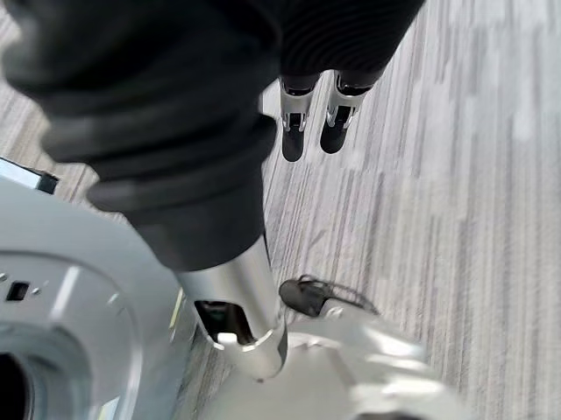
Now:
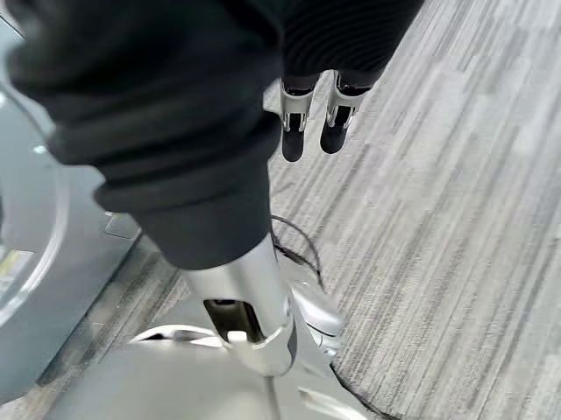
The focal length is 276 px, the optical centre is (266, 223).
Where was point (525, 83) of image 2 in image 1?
[501, 75]
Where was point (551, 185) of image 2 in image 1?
out of view
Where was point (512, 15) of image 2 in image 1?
[465, 17]
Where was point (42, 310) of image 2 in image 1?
out of view
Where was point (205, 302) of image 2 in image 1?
on the gripper
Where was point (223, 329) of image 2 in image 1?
on the gripper
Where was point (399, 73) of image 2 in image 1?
[384, 100]
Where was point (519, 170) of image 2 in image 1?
[528, 155]
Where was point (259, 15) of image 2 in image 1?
on the gripper
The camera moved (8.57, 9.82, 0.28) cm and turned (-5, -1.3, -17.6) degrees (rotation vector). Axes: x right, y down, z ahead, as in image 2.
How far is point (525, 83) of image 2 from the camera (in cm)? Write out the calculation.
Same point in image 1: (501, 75)
Lens distortion: small
Corrected for the turn = (501, 75) rotated by (5, 1.3, 17.6) degrees = (562, 125)
Parallax in y = 125 − 83 = 42 px
Pixels from centre = 125 − 223 = -98 px
Depth = (focal length × move down − pixels from centre × move ahead) / parallax = (276 × 9.82 − (-98) × 0.28) / 42 = (2710.32 − (-27.44)) / 42 = 2737.76 / 42 = 65.2 cm
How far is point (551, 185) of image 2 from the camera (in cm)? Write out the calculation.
Same point in image 1: out of view, so can't triangulate
Depth by eye ≈ 59.6 cm
